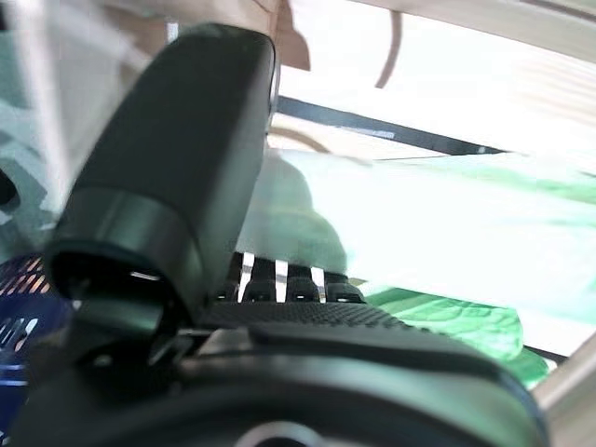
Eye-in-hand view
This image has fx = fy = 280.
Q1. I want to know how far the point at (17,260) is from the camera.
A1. 45.4 centimetres.

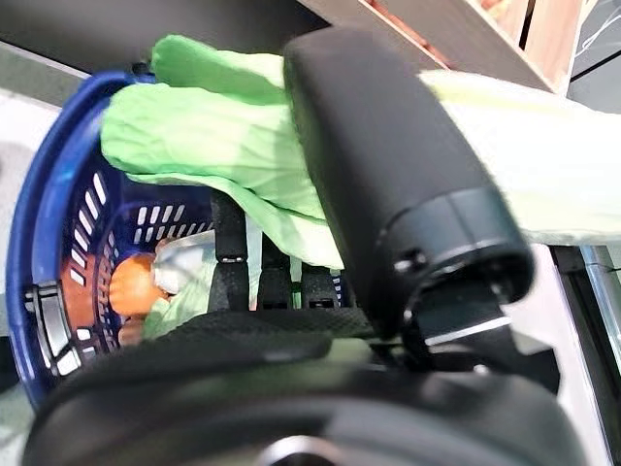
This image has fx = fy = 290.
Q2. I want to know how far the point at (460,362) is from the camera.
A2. 5.5 centimetres.

